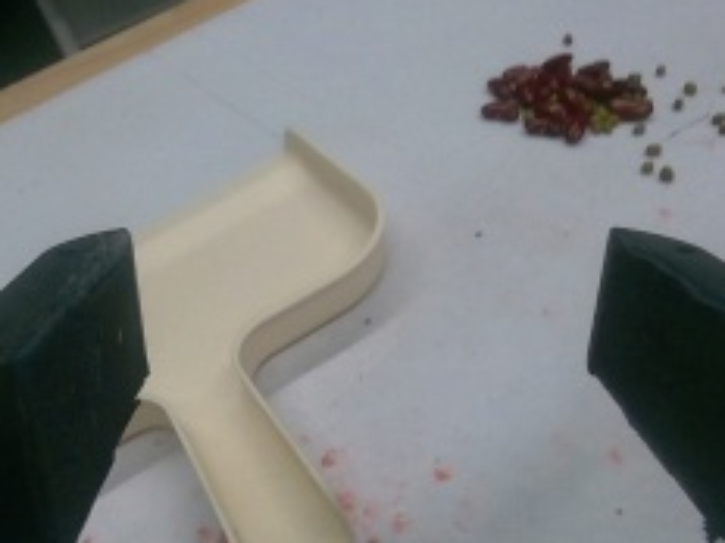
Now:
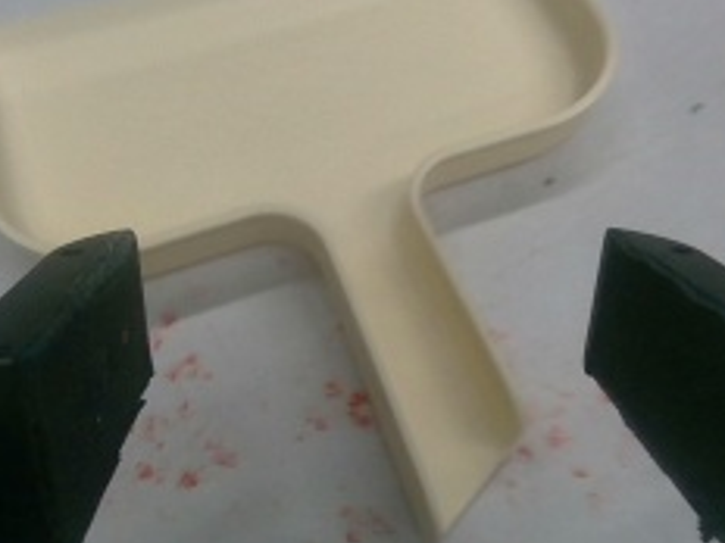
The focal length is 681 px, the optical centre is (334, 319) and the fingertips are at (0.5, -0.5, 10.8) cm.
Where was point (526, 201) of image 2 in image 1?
[350, 341]
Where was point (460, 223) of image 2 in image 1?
[298, 373]
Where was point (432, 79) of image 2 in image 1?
[262, 273]
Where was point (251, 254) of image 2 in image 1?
[134, 442]
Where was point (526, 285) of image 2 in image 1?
[357, 405]
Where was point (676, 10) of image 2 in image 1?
[449, 172]
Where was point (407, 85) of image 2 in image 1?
[243, 284]
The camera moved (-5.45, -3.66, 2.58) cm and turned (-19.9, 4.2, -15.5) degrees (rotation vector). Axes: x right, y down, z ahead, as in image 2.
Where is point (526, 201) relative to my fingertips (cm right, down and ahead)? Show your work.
In image 1: (350, 341)
Lens distortion: small
With the camera's turn undone = (350, 341) rotated by (19.9, -4.2, 15.5) degrees = (326, 97)
Parallax in x = 326 - 526 = -200 px
Pixels from centre = 326 - 334 = -8 px
Depth = (focal length · move right - pixels from centre · move ahead) / parallax = (681 · (-5.45) - (-8) · 2.58) / (-200) = (-3711.45 - (-20.64)) / (-200) = -3690.81 / (-200) = 18.5 cm
Right of the camera = (x - centre x) · depth / focal length = (526 - 334) · 18.5 / 681 = 5.2 cm
Down from the camera = (y - centre y) · depth / focal length = (201 - 319) · 18.5 / 681 = -3.2 cm
Offset = (right, down, depth) - fingertips = (5.2, -3.2, 18.5) - (0.5, -0.5, 10.8) = (4.7, -2.7, 7.7) cm
Between the fingers? no
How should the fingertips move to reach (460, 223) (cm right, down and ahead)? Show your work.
In image 1: (298, 373)
Lens distortion: small
With the camera's turn undone = (298, 373) rotated by (19.9, -4.2, 15.5) degrees = (265, 115)
Parallax in x = 265 - 460 = -195 px
Pixels from centre = 265 - 334 = -69 px
Depth = (focal length · move right - pixels from centre · move ahead) / parallax = (681 · (-5.45) - (-69) · 2.58) / (-195) = (-3711.45 - (-178.02)) / (-195) = -3533.43 / (-195) = 18.1 cm
Right of the camera = (x - centre x) · depth / focal length = (460 - 334) · 18.1 / 681 = 3.3 cm
Down from the camera = (y - centre y) · depth / focal length = (223 - 319) · 18.1 / 681 = -2.6 cm
Offset = (right, down, depth) - fingertips = (3.3, -2.6, 18.1) - (0.5, -0.5, 10.8) = (2.8, -2.1, 7.3) cm
Between the fingers? no
